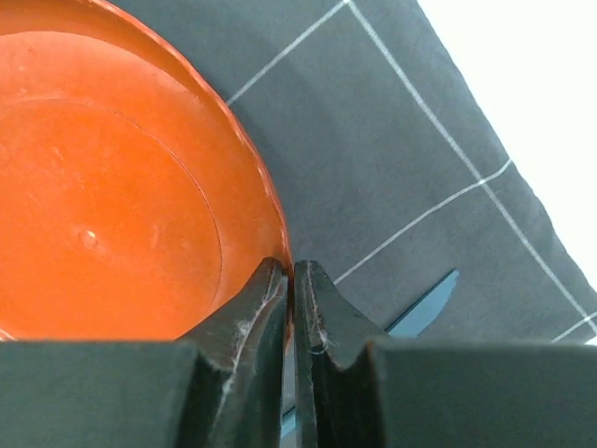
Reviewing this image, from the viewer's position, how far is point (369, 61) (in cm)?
16.7

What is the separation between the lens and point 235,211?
14.8 cm

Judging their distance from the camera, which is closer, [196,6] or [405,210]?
[196,6]

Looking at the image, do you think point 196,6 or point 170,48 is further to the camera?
point 196,6

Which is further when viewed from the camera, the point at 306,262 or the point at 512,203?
the point at 512,203

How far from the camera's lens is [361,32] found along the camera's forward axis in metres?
0.16

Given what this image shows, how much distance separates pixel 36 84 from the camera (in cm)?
14.2

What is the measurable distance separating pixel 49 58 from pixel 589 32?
0.20 meters

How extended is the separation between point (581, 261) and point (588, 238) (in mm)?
12

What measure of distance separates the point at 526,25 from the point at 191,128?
5.40 inches

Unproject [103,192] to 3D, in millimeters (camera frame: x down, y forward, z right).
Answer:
(-11, 154, -69)

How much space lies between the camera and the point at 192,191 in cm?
14.9

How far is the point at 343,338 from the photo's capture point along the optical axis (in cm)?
7.9

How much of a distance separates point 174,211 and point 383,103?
9.0 cm

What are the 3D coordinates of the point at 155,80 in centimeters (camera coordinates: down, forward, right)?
(-4.5, 13.6, -4.5)

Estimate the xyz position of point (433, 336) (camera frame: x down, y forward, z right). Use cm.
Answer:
(5.4, 21.4, 6.5)

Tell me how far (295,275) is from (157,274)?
6.7 centimetres

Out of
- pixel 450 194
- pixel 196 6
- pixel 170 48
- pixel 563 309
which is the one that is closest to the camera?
pixel 170 48

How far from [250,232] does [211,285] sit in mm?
29

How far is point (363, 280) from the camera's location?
0.20 m

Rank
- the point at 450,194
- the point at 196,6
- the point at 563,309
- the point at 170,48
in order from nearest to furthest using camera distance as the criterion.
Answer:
the point at 170,48
the point at 196,6
the point at 450,194
the point at 563,309

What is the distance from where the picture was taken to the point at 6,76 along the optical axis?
0.14 metres

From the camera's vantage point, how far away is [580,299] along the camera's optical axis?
8.41 inches
